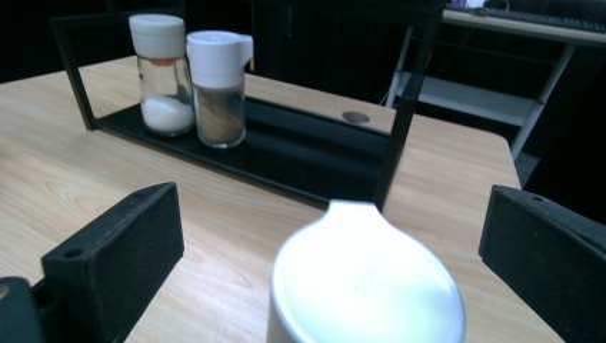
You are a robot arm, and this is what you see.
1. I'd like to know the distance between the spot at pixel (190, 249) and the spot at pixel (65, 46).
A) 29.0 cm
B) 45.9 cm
A) 29.0 cm
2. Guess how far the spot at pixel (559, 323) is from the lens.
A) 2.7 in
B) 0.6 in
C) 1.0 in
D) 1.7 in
A) 2.7 in
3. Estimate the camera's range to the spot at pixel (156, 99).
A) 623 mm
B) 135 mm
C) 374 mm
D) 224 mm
C) 374 mm
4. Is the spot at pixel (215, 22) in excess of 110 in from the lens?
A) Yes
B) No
B) No
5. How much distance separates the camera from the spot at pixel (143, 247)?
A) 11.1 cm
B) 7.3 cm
B) 7.3 cm
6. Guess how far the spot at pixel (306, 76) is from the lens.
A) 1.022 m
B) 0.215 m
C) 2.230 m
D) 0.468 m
C) 2.230 m
